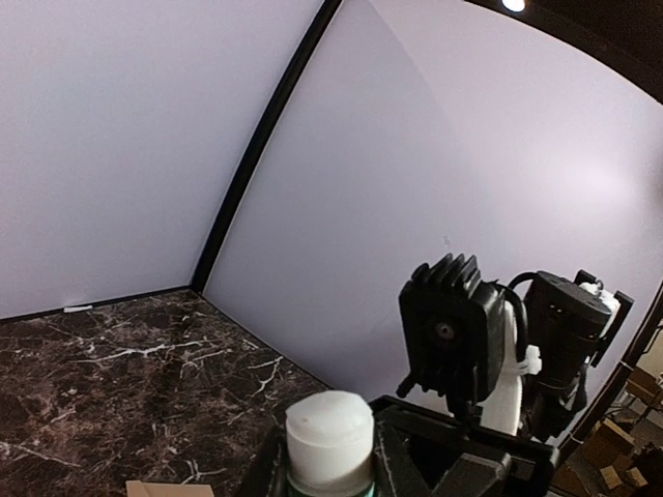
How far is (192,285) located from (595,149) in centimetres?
103.6

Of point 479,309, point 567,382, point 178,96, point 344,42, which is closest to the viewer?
point 479,309

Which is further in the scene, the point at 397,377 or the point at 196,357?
the point at 397,377

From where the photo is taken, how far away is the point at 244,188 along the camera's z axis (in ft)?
2.892

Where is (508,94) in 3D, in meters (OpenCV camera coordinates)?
(0.396, -0.333, 0.641)

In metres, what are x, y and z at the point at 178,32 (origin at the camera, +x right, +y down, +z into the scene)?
(-0.246, -0.371, 0.494)

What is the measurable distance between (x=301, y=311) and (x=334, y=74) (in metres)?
0.575

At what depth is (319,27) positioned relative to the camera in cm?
77.8

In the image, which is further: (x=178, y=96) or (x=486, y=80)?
(x=486, y=80)

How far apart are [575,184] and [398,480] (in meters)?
0.762

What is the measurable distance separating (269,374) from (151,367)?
245 mm

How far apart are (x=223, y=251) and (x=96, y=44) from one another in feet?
2.026

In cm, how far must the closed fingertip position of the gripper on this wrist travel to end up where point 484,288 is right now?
6.7

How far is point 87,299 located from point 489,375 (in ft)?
2.350

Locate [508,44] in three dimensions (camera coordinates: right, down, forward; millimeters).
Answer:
(414, -461, 628)

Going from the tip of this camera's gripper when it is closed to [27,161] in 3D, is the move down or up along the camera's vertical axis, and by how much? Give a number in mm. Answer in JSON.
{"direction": "up", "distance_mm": 182}

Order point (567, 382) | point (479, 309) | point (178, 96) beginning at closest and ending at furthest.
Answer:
1. point (479, 309)
2. point (567, 382)
3. point (178, 96)

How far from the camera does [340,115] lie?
30.83 inches

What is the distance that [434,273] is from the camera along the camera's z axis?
117 millimetres

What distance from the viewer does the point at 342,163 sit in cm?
78.6

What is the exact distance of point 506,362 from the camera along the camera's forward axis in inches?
5.22

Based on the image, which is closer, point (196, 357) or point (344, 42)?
point (196, 357)

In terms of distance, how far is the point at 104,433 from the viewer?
356mm

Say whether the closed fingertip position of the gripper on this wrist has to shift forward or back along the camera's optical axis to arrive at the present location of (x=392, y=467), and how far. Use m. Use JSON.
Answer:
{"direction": "back", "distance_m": 0.025}

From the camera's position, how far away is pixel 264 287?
87.2 cm

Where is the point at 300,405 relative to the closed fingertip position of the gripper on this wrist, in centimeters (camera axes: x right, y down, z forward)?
(-0.8, -1.7, -1.3)

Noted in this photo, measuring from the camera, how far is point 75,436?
0.324 m
